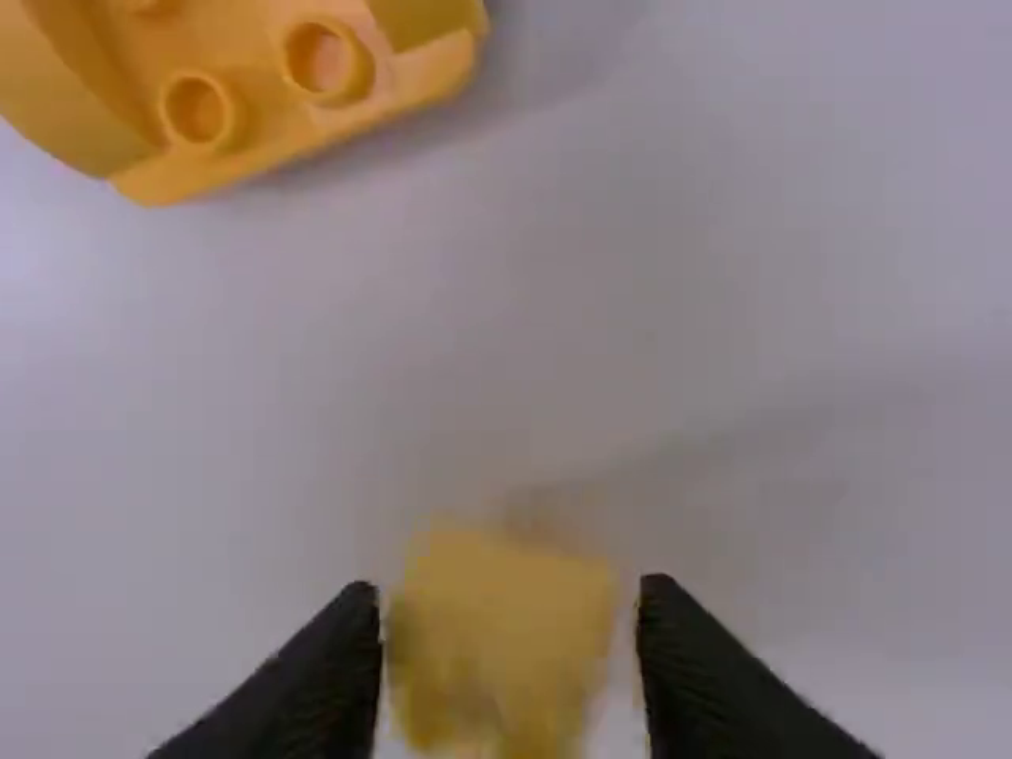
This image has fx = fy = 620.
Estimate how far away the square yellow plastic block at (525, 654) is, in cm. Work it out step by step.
Physical size ≈ 3.3 cm
Opposite edges: (388, 631), (601, 667)
Size in pixels = √((601 - 388)² + (667 - 631)²) = 216 px
Depth = focal length × physical size / size in pixels = 620 × 3.3 / 216 = 9.5 cm
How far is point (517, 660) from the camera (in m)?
0.09
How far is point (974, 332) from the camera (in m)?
0.10
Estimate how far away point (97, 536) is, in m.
0.12
